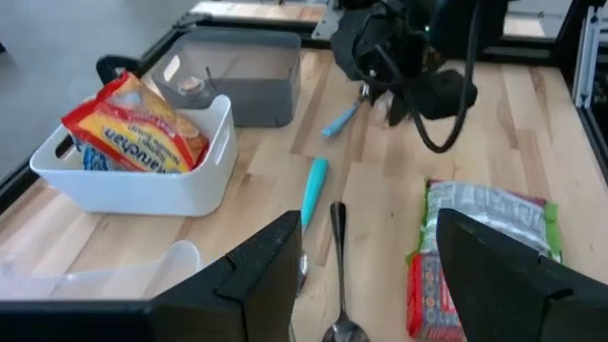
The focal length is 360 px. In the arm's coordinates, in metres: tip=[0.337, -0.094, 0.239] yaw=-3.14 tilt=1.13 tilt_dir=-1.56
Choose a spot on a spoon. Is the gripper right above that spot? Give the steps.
Spoon: at (345, 341)
Where the gripper would land: below the image
Error right in the image ≈ -0.007 m
Error up in the image ≈ 0.046 m
Image right, in the arm's axes = (cos(yaw), sin(yaw)) = (cos(-3.14), sin(-3.14)) = (-1.000, -0.002)
Image up, in the arm's axes = (-sin(yaw), cos(yaw)) = (0.002, -1.000)
Move = error right × image right + error up × image up = -0.007 × (-1.000, -0.002) + 0.046 × (0.002, -1.000) = (0.007, -0.046) m
Target = tip + move = (0.337, -0.094) + (0.007, -0.046) = (0.344, -0.140) m
Length of the move = √(0.007² + (-0.046)²) = 0.047 m
Lined up (within 0.02 m)? 0.047 ≥ 0.02, so no
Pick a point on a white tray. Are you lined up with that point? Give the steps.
White tray: at (182, 194)
Where the gripper would land: below the image
Error right in the image ≈ -0.181 m
Error up in the image ≈ 0.180 m
Image right, in the arm's axes = (cos(yaw), sin(yaw)) = (cos(-3.14), sin(-3.14)) = (-1.000, -0.002)
Image up, in the arm's axes = (-sin(yaw), cos(yaw)) = (0.002, -1.000)
Move = error right × image right + error up × image up = -0.181 × (-1.000, -0.002) + 0.180 × (0.002, -1.000) = (0.181, -0.180) m
Target = tip + move = (0.337, -0.094) + (0.181, -0.180) = (0.518, -0.274) m
Length of the move = √(0.181² + (-0.180)²) = 0.255 m
Lined up (within 0.02 m)? 0.255 ≥ 0.02, so no
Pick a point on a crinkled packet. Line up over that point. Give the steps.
Crinkled packet: at (125, 122)
Where the gripper would land: below the image
Error right in the image ≈ -0.246 m
Error up in the image ≈ 0.240 m
Image right, in the arm's axes = (cos(yaw), sin(yaw)) = (cos(-3.14), sin(-3.14)) = (-1.000, -0.002)
Image up, in the arm's axes = (-sin(yaw), cos(yaw)) = (0.002, -1.000)
Move = error right × image right + error up × image up = -0.246 × (-1.000, -0.002) + 0.240 × (0.002, -1.000) = (0.246, -0.240) m
Target = tip + move = (0.337, -0.094) + (0.246, -0.240) = (0.583, -0.334) m
Length of the move = √(0.246² + (-0.240)²) = 0.344 m
Lined up already (within 0.02 m)? 0.344 ≥ 0.02, so no
